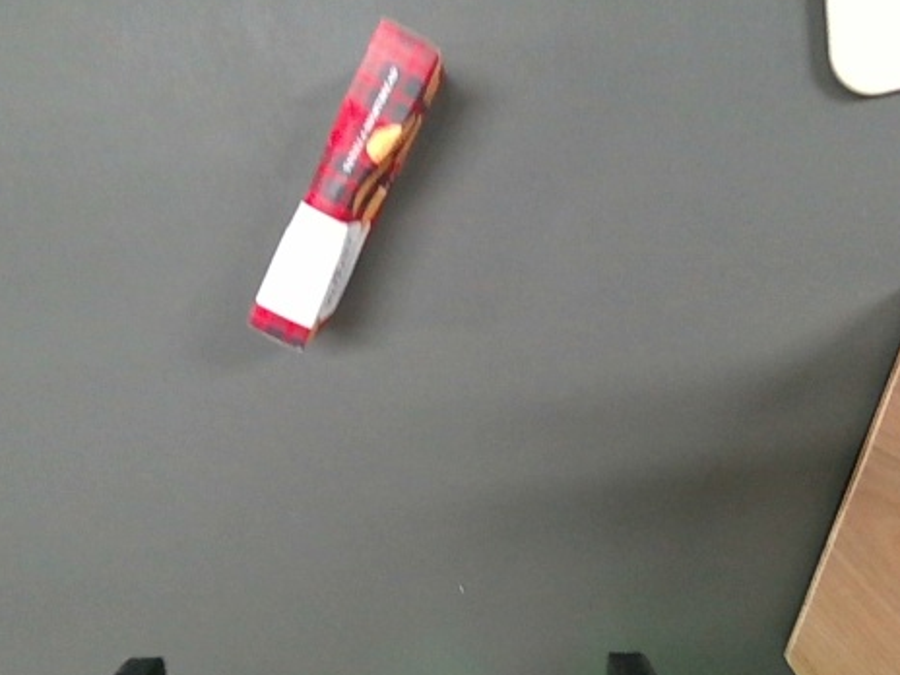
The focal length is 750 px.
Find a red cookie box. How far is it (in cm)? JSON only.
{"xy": [352, 181], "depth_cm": 47.5}
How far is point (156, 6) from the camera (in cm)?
53.4
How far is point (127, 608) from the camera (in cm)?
67.9
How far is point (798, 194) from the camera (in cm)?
56.7
